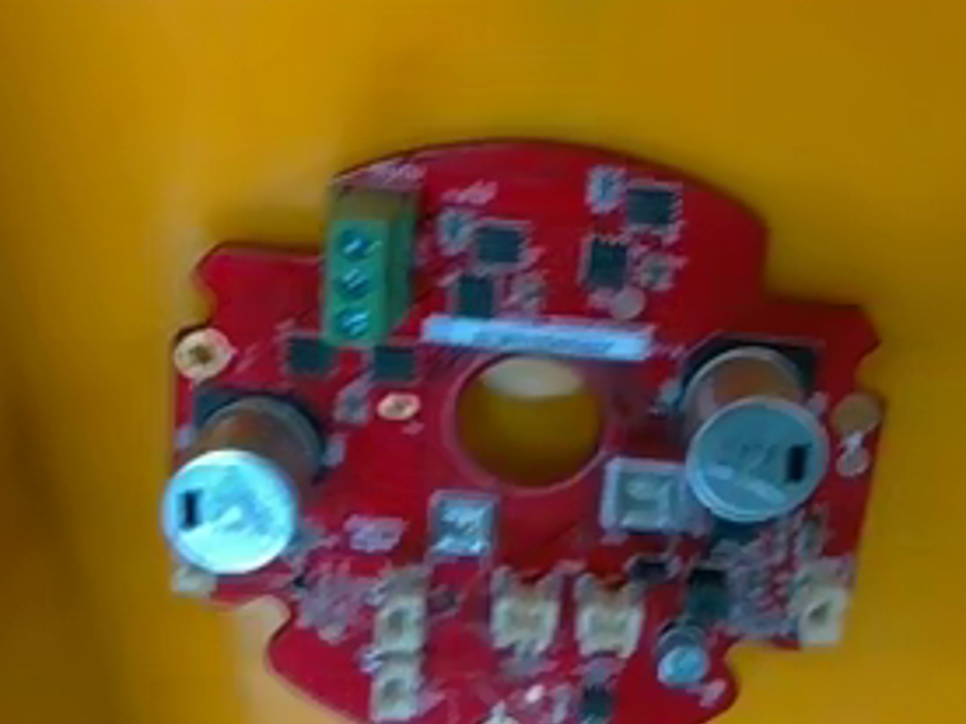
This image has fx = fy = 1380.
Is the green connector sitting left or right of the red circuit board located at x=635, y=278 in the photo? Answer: Left
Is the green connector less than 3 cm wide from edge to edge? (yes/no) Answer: Yes
